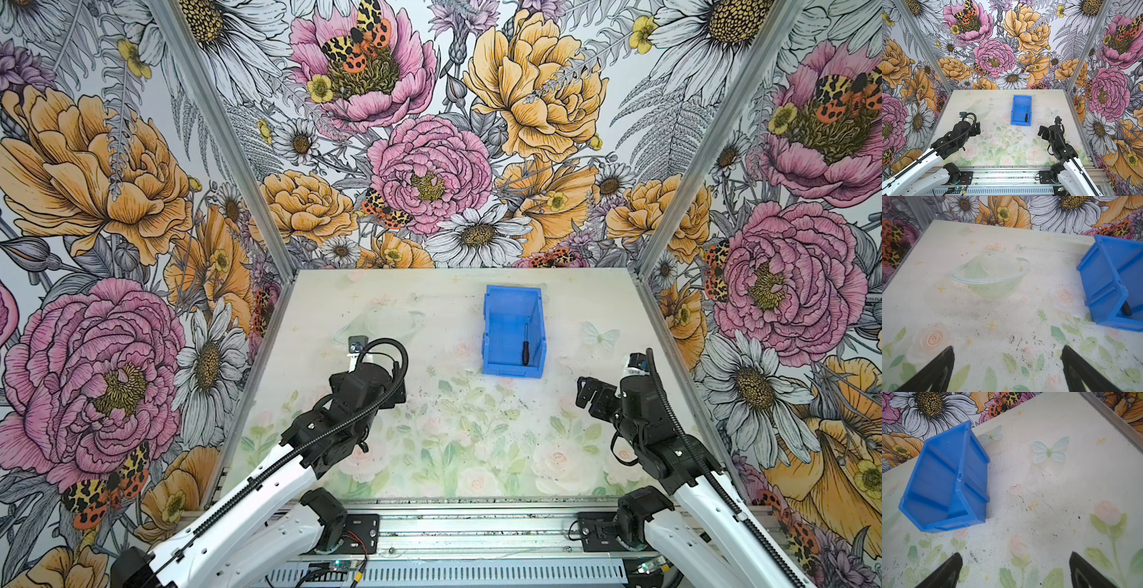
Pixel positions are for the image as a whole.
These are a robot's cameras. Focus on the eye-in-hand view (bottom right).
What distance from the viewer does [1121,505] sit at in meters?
0.203

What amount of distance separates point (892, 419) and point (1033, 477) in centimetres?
59.5

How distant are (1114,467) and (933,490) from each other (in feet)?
1.467

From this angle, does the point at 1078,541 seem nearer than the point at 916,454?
Yes

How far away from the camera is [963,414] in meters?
0.481

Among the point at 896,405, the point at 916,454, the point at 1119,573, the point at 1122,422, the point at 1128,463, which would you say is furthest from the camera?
the point at 916,454

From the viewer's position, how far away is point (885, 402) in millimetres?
415

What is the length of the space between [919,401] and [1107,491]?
25.64 inches

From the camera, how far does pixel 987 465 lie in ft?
1.216

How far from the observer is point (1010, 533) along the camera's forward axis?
24.6 centimetres

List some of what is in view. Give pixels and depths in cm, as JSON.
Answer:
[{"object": "bin", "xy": [973, 473], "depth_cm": 26.8}]

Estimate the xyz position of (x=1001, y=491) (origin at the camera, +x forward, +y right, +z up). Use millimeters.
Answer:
(305, -29, -6)

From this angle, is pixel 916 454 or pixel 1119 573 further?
pixel 916 454

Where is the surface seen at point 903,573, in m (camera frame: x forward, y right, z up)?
(0.290, -0.292, -0.210)

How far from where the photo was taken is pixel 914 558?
30.1 centimetres

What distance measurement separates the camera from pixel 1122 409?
0.336m

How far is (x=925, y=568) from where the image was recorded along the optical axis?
0.276 meters

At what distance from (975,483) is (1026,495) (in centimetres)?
12.6
